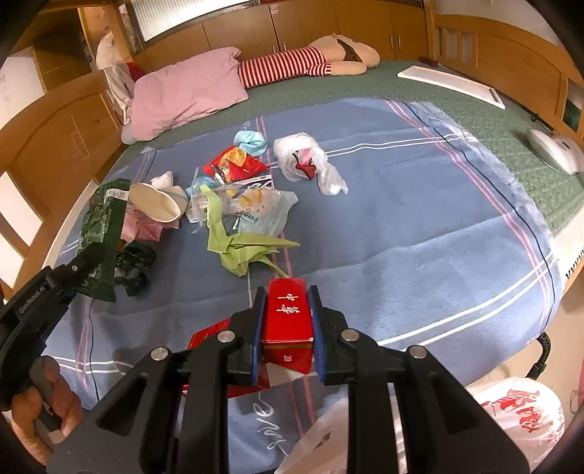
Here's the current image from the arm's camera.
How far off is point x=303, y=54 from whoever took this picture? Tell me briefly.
About 77.2 centimeters.
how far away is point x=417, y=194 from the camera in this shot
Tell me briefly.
That's 26.9 centimeters.
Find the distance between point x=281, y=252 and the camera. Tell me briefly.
Somewhere near 25.6 centimeters.
